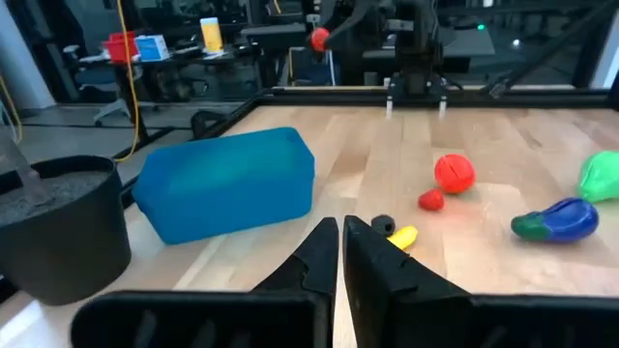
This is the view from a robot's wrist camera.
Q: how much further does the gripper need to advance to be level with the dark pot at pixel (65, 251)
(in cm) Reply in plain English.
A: The remaining forward travel before the fingers are even with the dark pot at pixel (65, 251) is 11.3 cm.
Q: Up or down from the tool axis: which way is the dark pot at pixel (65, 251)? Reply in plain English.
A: In gripper coordinates, the vertical direction toward the dark pot at pixel (65, 251) is down.
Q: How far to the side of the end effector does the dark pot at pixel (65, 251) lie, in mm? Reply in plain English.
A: For the fingers to line up with the dark pot at pixel (65, 251), the hand should shift 206 mm left.
